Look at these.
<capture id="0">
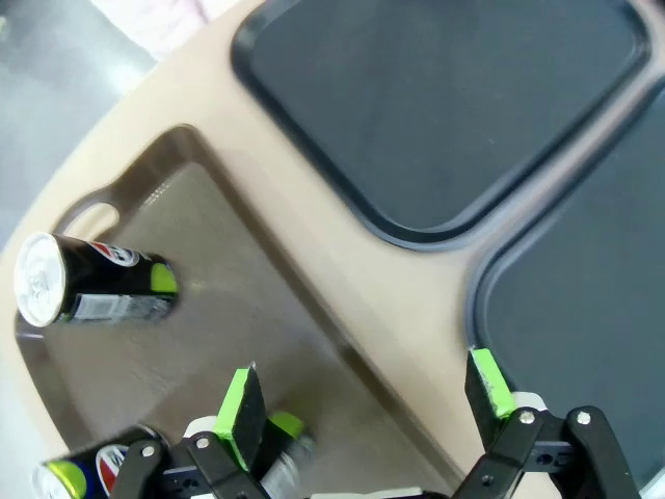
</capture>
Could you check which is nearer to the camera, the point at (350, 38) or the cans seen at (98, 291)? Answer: I'd say the cans seen at (98, 291).
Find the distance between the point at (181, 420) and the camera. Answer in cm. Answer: About 26 centimetres from the camera.
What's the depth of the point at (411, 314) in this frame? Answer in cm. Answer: Looks like 25 centimetres.
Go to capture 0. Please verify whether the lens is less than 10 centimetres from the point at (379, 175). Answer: No.
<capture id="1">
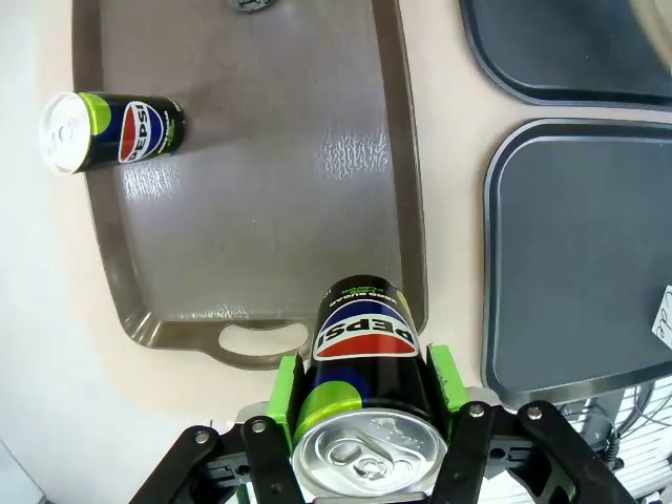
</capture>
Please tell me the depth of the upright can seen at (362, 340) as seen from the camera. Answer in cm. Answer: That's 14 centimetres.
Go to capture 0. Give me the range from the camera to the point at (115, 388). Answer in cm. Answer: Its depth is about 28 centimetres.
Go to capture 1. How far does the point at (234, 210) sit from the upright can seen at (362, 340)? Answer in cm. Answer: Somewhere around 20 centimetres.
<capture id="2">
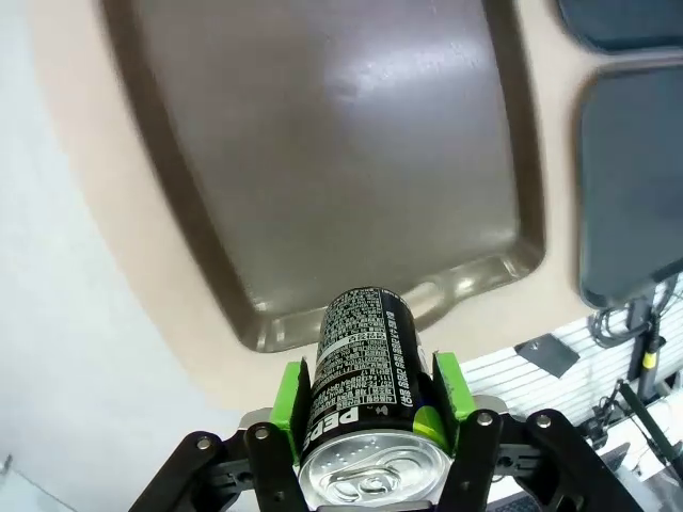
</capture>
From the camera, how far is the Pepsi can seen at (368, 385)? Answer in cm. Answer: Roughly 12 centimetres.
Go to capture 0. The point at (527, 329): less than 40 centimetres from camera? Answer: Yes.
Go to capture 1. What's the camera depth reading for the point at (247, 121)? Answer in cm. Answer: About 28 centimetres.
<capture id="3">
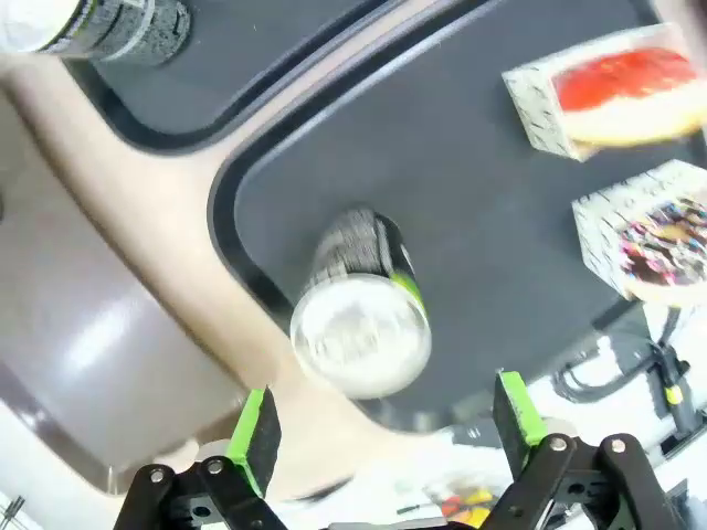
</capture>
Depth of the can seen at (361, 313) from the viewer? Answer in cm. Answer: 14 centimetres from the camera.
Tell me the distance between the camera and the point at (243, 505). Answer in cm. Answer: I'd estimate 8 centimetres.
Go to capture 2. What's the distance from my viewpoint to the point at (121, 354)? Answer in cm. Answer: The point at (121, 354) sits about 53 centimetres away.
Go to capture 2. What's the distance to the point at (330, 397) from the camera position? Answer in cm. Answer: 12 centimetres, roughly.
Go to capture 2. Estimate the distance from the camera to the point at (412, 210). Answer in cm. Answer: 31 centimetres from the camera.
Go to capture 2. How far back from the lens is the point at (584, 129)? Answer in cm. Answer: Roughly 28 centimetres.
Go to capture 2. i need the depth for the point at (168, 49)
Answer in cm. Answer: Looks like 24 centimetres.
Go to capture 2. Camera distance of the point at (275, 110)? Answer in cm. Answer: I'd say 27 centimetres.
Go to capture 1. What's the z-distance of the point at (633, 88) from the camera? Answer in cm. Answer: The depth is 23 centimetres.
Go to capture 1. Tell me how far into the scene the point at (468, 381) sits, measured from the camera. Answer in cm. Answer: I'd estimate 33 centimetres.
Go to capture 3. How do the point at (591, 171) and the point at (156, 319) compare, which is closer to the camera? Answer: It's the point at (591, 171).
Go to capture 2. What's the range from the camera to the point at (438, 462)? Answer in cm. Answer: Its depth is about 10 centimetres.
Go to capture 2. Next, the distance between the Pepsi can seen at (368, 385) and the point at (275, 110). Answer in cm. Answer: 22 centimetres
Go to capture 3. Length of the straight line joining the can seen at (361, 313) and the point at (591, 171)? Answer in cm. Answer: Estimated: 20 centimetres.
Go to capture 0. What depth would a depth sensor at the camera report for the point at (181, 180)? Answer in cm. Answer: It's 28 centimetres away.
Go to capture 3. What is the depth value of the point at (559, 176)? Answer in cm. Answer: The point at (559, 176) sits about 24 centimetres away.
